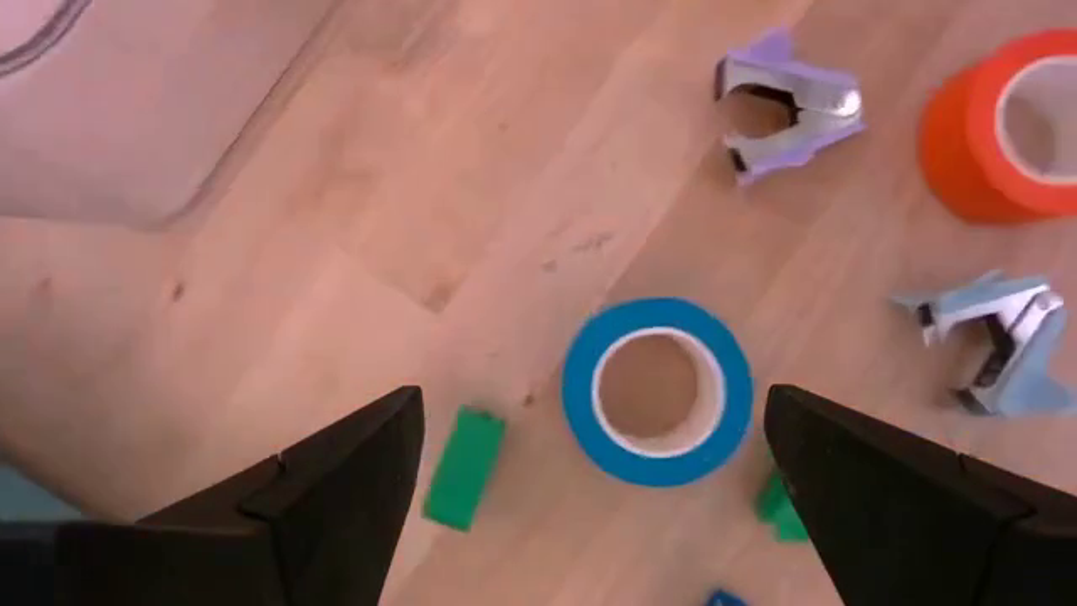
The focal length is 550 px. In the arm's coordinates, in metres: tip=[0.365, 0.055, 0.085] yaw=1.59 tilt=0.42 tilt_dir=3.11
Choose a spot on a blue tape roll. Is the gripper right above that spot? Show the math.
Blue tape roll: at (667, 317)
Going straight down, the gripper lands at: (570, 381)
Error right in the image ≈ 0.031 m
Error up in the image ≈ 0.020 m
Image right, in the arm's axes = (cos(yaw), sin(yaw)) = (cos(1.59), sin(1.59)) = (-0.019, 1.000)
Image up, in the arm's axes = (-sin(yaw), cos(yaw)) = (-1.000, -0.019)
Move = error right * image right + error up * image up = 0.031 * (-0.019, 1.000) + 0.020 * (-1.000, -0.019) = (-0.021, 0.031) m
Target = tip + move = (0.365, 0.055) + (-0.021, 0.031) = (0.344, 0.086) m
Length of the move = sqrt((-0.021)^2 + 0.031^2) = 0.037 m
Lined up (within 0.02 m)? 0.037 >= 0.02, so no
